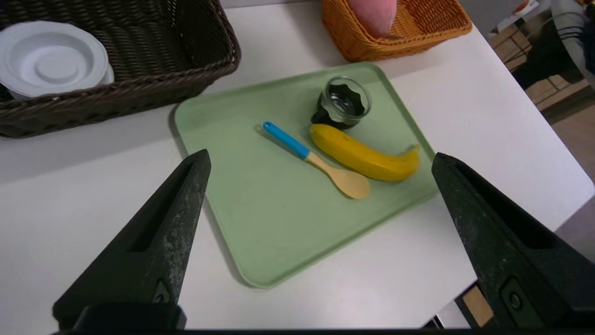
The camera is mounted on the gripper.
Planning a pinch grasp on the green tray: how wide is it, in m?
0.269
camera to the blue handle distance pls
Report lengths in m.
0.418
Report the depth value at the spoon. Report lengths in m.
0.440
